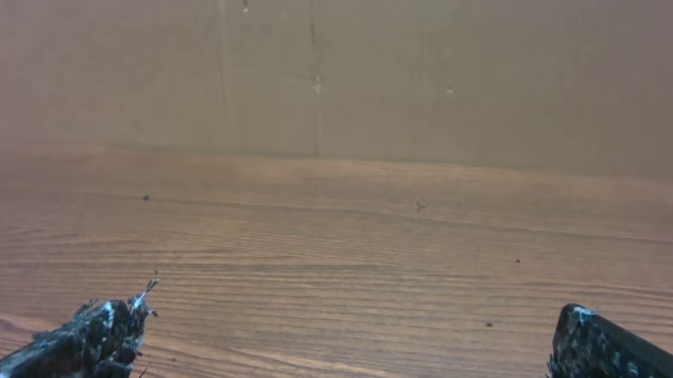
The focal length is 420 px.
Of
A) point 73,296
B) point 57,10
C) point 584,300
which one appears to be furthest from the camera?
point 57,10

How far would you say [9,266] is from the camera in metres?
0.437

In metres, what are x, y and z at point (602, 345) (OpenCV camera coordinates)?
(0.050, 0.029, 0.077)

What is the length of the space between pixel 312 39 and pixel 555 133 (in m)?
0.365

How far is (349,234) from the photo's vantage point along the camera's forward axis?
1.510 ft

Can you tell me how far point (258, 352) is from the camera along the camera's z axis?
32.5cm

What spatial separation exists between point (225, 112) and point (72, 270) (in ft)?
1.067

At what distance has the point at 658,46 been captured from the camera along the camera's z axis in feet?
1.606

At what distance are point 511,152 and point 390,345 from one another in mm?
377

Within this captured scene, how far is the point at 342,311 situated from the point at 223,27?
1.495ft

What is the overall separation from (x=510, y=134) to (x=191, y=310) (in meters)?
0.462

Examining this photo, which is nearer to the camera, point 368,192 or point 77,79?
point 368,192

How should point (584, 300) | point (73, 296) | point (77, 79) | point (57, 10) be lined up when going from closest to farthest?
point (584, 300)
point (73, 296)
point (57, 10)
point (77, 79)

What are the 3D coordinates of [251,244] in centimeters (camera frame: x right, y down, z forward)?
(-9.0, 5.9, 45.2)

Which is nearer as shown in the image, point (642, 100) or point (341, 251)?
point (341, 251)

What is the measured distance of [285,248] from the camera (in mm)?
444

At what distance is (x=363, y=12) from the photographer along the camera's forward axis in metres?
0.555

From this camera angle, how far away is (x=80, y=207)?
542mm

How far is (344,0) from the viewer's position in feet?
1.818

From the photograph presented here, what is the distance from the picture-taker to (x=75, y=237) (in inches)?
18.92

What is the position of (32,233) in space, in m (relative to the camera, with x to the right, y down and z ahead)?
(-0.349, 0.051, 0.493)

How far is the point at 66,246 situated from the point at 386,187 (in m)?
0.377

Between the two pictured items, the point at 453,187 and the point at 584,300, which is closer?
the point at 584,300
